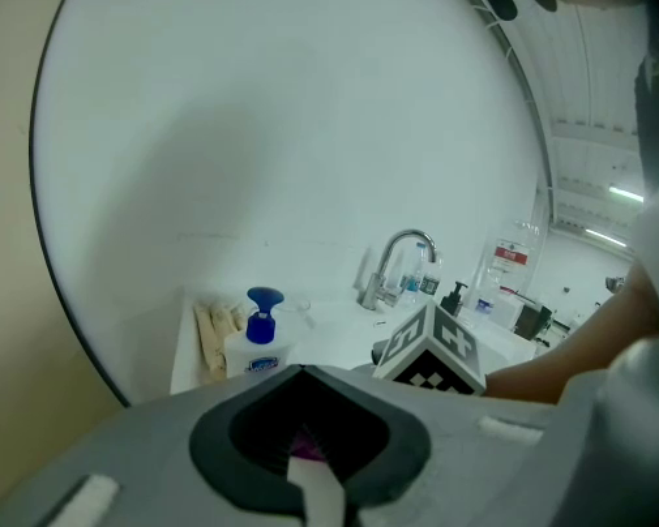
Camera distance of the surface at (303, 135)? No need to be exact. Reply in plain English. About 41 cm.
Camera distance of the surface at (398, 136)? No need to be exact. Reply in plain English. About 55 cm.
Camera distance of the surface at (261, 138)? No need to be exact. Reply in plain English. About 37 cm.
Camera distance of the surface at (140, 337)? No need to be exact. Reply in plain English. About 33 cm.
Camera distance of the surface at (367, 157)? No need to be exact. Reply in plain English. About 51 cm.
